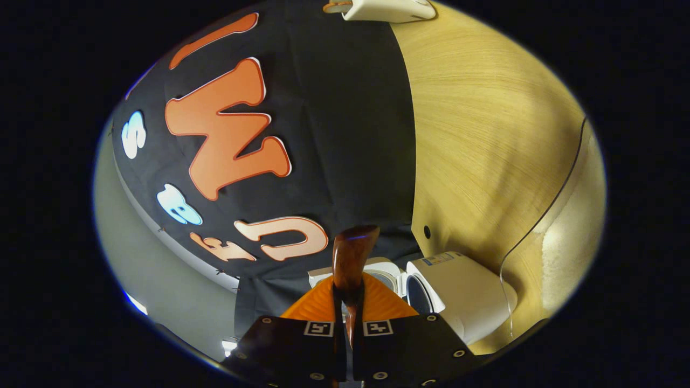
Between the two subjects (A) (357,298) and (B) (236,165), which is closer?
(A) (357,298)

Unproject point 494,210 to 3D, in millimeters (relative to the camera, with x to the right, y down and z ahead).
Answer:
(307, 31, 261)

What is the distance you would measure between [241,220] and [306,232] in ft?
0.785

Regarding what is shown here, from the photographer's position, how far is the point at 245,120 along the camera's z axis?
31.4 centimetres

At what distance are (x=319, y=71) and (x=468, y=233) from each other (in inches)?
22.65

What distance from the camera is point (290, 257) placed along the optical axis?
0.663 m

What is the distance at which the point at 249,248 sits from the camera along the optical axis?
59.1 centimetres

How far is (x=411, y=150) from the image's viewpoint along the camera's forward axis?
1.618ft

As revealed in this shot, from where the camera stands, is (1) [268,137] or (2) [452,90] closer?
(2) [452,90]

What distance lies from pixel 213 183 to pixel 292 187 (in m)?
0.251

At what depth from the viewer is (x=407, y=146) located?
1.571 feet

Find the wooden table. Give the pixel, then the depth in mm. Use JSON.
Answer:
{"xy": [485, 134], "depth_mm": 226}

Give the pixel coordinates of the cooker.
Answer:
[463, 294]

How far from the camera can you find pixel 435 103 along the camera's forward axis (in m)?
0.326

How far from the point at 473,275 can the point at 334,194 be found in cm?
43.0

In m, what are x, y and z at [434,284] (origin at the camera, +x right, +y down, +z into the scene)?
(0.136, 0.152, 0.210)

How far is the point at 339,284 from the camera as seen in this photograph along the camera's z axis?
0.340 ft

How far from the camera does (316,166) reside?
44.5cm

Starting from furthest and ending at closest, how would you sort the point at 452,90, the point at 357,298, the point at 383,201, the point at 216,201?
the point at 383,201
the point at 216,201
the point at 452,90
the point at 357,298
